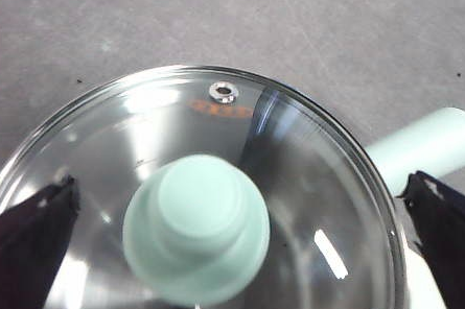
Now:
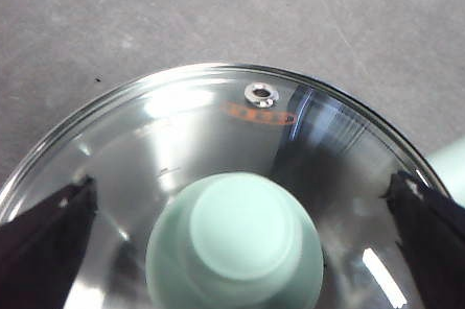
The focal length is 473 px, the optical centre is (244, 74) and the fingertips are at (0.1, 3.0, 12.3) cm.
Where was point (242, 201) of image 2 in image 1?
[201, 175]
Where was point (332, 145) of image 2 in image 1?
[284, 135]
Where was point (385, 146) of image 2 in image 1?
[329, 136]
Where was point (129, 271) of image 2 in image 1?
[109, 252]
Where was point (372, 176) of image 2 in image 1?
[316, 160]
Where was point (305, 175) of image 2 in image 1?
[259, 159]
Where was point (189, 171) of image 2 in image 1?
[162, 161]
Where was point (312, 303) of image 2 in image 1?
[261, 256]
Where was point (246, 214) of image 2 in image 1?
[203, 185]
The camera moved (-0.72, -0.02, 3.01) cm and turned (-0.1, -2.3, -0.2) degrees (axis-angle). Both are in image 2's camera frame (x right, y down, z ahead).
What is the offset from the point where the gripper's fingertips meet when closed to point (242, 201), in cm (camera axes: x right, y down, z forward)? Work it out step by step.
Match in image 1: (201, 175)
Lens distortion: small
Corrected for the turn = (201, 175) rotated by (0.1, 2.3, 0.2) degrees = (220, 174)
Shift in y = 174 − 201 = -27 px
Pixels from centre = 174 − 74 = 100 px
Depth = (focal length × move down − pixels from centre × move ahead) ÷ shift = (473 × (-0.02) − 100 × 3.01) ÷ (-27) = (-9.46 − 301) ÷ (-27) = -310.46 ÷ (-27) = 11.5 cm
Right of the camera = (x − centre x) × depth ÷ focal length = (242 − 244) × 11.5 ÷ 473 = 0.0 cm
Down from the camera = (y − centre y) × depth ÷ focal length = (201 − 74) × 11.5 ÷ 473 = 3.1 cm
Offset = (right, down, depth) − fingertips = (0.0, 3.1, 11.5) − (0.1, 3.0, 12.3) = (-0.1, 0.1, -0.8) cm
Is that point where the fingertips would close? yes
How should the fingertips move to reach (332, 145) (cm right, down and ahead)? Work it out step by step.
Match in image 1: (284, 135)
Lens distortion: small
Corrected for the turn = (284, 135) rotated by (0.1, 2.3, 0.2) degrees = (303, 135)
Shift in x = 303 − 332 = -29 px
Pixels from centre = 303 − 244 = 59 px
Depth = (focal length × move right − pixels from centre × move ahead) ÷ shift = (473 × (-0.72) − 59 × 3.01) ÷ (-29) = (-340.56 − 177.59) ÷ (-29) = -518.15 ÷ (-29) = 17.9 cm
Right of the camera = (x − centre x) × depth ÷ focal length = (332 − 244) × 17.9 ÷ 473 = 3.3 cm
Down from the camera = (y − centre y) × depth ÷ focal length = (145 − 74) × 17.9 ÷ 473 = 2.7 cm
Offset = (right, down, depth) − fingertips = (3.3, 2.7, 17.9) − (0.1, 3.0, 12.3) = (3.2, -0.3, 5.6) cm
Is that point where the fingertips would close? no
